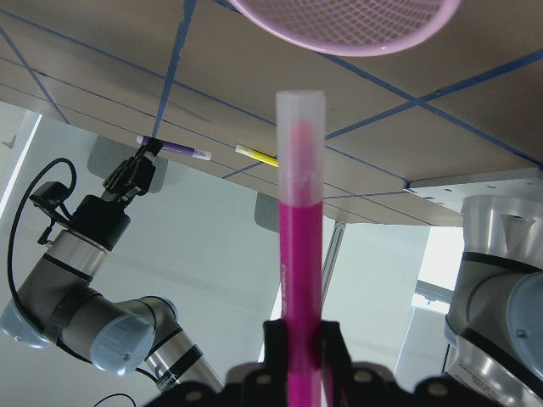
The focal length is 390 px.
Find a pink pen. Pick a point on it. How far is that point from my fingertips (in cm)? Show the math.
Where the fingertips would meet: at (302, 345), depth ≈ 16.0 cm
Pink pen: at (300, 108), depth ≈ 12.4 cm
Forward = object depth − fingertip depth = 12.4 − 16.0 = -3.6 cm
Right of the fingertips ≈ -0.3 cm
Down from the fingertips ≈ -8.8 cm
Distance = √(forward² + right² + down²) = √((-3.6)² + (-0.3)² + (-8.8)²) = 9.5 cm
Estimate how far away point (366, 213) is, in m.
1.127
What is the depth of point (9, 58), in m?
0.688
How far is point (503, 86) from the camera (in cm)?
33.3
